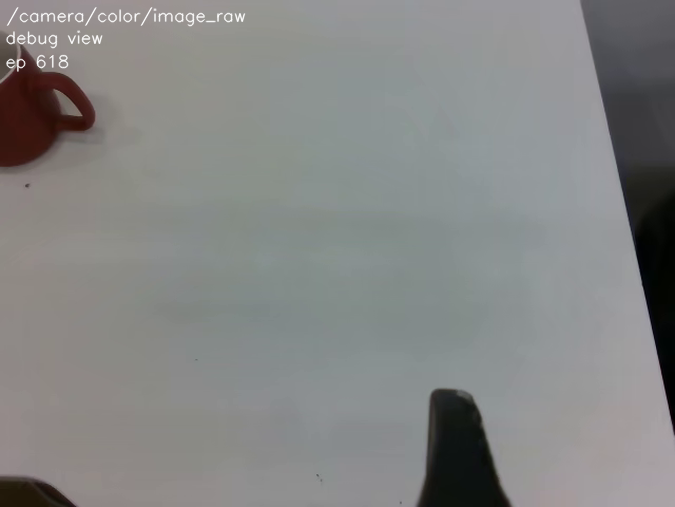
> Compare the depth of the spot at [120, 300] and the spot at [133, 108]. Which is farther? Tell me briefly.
The spot at [133, 108], by depth.
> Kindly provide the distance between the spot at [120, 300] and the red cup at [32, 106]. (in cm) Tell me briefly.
Close to 17.7 centimeters.
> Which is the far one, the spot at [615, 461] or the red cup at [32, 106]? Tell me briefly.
Farther: the red cup at [32, 106]
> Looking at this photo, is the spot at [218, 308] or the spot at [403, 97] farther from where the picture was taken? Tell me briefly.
Probably the spot at [403, 97].
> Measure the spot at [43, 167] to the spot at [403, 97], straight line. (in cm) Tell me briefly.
About 33.0 centimeters.
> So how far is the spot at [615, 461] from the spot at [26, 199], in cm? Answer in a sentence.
They're about 50.4 centimeters apart.
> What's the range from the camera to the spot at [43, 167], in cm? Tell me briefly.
Estimated at 56.5 centimeters.
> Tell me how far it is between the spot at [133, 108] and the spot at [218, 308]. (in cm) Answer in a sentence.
It comes to 22.4 centimeters.
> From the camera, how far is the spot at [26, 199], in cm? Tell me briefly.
Roughly 54.9 centimeters from the viewpoint.
